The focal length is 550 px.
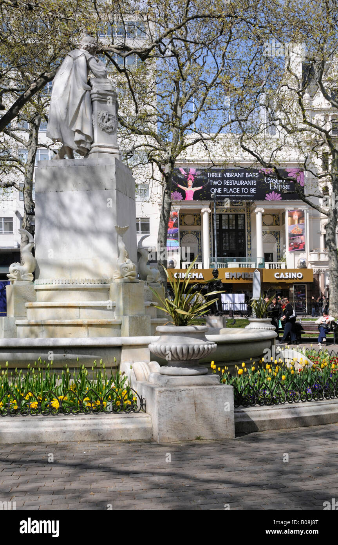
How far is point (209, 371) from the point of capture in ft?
27.0

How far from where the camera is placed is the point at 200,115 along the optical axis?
26953mm

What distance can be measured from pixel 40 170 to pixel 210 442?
633 centimetres

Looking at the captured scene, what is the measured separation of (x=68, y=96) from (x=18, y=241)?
44.7m

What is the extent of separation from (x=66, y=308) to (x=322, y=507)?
6.29 meters

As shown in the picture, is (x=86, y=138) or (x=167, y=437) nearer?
(x=167, y=437)

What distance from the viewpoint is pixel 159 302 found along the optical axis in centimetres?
1183

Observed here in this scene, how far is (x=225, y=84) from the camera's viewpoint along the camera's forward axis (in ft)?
76.9

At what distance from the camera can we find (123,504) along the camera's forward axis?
4.28m

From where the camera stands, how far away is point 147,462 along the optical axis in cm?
542

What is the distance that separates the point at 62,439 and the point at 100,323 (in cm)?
334

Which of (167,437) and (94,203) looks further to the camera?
(94,203)

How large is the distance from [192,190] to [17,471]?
5422 centimetres

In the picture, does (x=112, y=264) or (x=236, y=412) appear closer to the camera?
(x=236, y=412)

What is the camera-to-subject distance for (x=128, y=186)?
10992mm

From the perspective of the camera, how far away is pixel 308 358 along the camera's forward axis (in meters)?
11.3

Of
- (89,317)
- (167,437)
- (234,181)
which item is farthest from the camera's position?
(234,181)

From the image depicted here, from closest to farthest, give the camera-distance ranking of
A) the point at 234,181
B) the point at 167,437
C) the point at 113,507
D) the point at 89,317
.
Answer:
the point at 113,507
the point at 167,437
the point at 89,317
the point at 234,181

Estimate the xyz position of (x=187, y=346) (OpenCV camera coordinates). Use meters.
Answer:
(0.21, 0.86, 6.42)

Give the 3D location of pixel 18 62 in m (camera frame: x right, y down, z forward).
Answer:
(-5.95, -8.33, 21.80)

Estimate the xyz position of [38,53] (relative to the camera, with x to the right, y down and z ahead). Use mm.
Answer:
(-4075, -6868, 17234)

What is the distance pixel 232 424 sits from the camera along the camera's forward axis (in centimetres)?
642

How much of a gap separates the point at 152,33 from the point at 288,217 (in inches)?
1362
